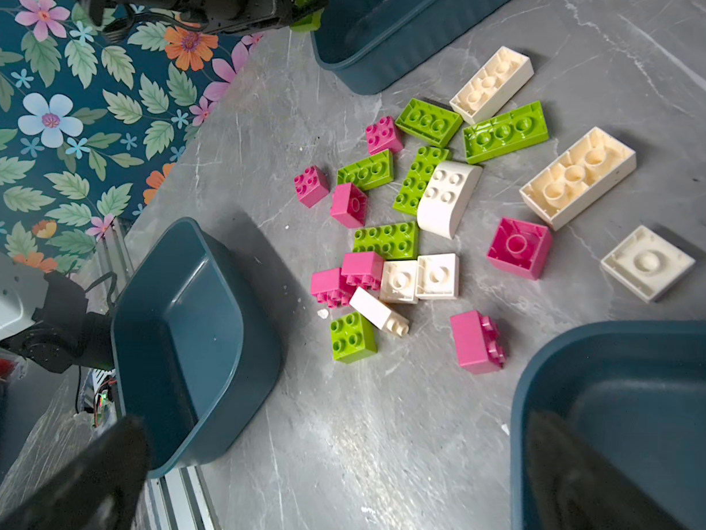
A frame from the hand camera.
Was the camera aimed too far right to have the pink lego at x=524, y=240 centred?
no
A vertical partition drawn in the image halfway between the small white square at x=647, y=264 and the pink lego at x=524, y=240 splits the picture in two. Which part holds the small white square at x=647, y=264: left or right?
right
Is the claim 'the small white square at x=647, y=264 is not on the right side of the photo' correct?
no
